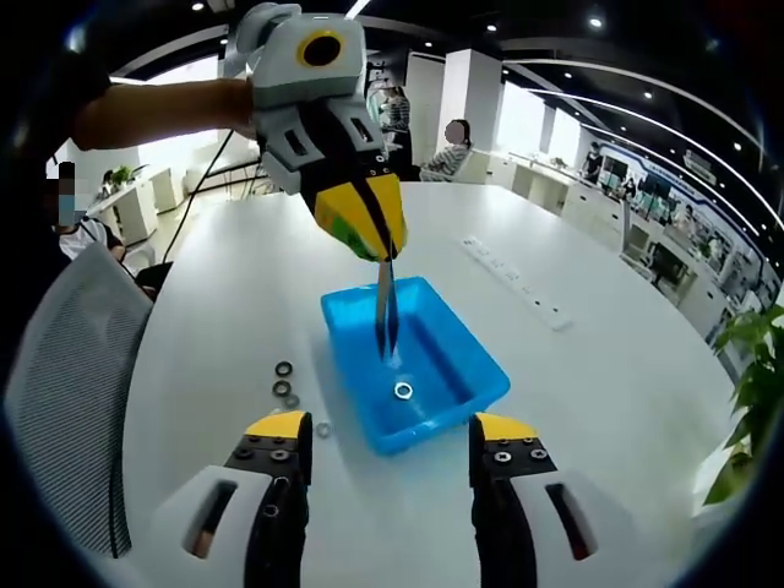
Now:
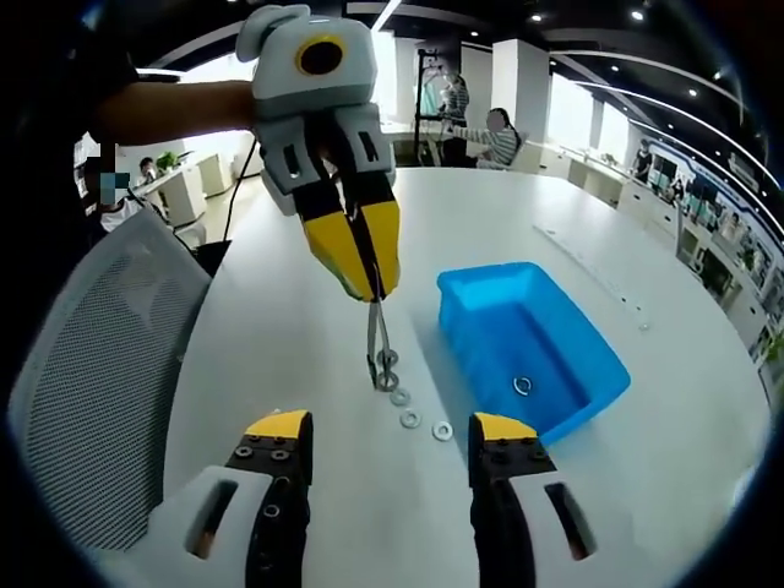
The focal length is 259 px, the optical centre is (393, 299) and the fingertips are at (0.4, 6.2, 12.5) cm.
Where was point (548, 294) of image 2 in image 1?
[434, 305]
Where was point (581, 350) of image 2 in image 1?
[463, 357]
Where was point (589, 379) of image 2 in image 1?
[473, 382]
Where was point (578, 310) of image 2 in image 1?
[457, 319]
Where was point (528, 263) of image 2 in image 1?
[416, 278]
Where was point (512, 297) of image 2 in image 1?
[402, 310]
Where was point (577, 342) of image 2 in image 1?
[459, 349]
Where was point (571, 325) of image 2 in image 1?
[453, 333]
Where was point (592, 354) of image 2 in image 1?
[473, 358]
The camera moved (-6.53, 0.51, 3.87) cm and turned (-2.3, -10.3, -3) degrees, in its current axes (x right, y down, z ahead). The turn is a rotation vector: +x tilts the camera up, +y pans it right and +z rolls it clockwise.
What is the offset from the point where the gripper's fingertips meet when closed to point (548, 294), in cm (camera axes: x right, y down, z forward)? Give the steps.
In image 1: (434, 305)
Lens distortion: too large to triangulate
Estimated depth ~ 23.3 cm
Right of the camera ~ 15.9 cm
Down from the camera ~ -0.5 cm
Offset = (right, down, depth) - fingertips = (15.9, -0.5, 23.3) - (0.4, 6.2, 12.5) = (15.5, -6.7, 10.8) cm
Between the fingers? no
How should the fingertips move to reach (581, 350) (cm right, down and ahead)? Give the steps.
In image 1: (463, 357)
Lens distortion: too large to triangulate
Estimated depth ~ 19.1 cm
Right of the camera ~ 17.4 cm
Down from the camera ~ 4.8 cm
Offset = (right, down, depth) - fingertips = (17.4, 4.8, 19.1) - (0.4, 6.2, 12.5) = (17.0, -1.4, 6.6) cm
Between the fingers? no
